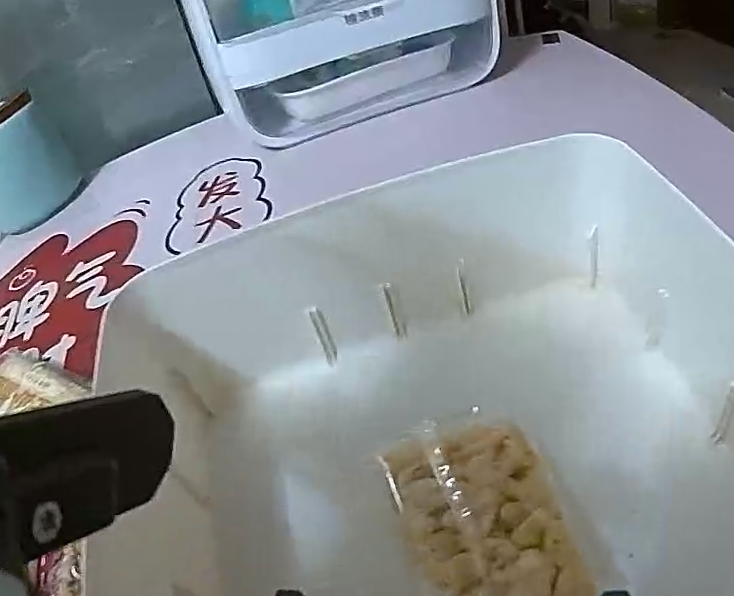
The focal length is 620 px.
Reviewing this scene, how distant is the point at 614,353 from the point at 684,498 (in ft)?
0.28

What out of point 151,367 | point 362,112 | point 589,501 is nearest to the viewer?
point 589,501

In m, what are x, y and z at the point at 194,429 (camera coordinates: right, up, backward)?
(-0.087, -0.062, -0.293)

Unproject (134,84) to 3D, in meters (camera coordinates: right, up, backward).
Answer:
(-0.284, 0.271, -0.681)

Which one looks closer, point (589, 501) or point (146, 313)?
point (589, 501)

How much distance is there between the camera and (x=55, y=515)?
6.9 centimetres

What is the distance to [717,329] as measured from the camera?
21.9cm

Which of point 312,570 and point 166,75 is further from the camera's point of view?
point 166,75

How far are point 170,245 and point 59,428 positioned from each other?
0.42 m

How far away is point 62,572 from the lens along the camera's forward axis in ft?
0.77

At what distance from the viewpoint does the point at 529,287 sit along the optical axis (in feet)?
1.05

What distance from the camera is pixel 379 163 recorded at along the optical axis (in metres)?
0.48

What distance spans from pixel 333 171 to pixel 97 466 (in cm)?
43.3

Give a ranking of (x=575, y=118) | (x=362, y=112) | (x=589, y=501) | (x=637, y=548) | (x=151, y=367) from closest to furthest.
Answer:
(x=637, y=548)
(x=589, y=501)
(x=151, y=367)
(x=575, y=118)
(x=362, y=112)

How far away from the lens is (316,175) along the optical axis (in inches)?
19.50

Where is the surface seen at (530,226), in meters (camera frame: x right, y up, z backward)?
(0.081, 0.038, -0.301)

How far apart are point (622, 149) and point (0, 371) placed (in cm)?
40.1

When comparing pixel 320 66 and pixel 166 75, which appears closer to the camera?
pixel 320 66

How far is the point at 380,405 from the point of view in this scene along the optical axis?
0.29m

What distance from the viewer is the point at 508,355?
0.30 meters

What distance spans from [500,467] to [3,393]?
0.32 m

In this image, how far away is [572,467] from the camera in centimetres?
24.2

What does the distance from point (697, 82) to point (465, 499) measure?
8.478ft
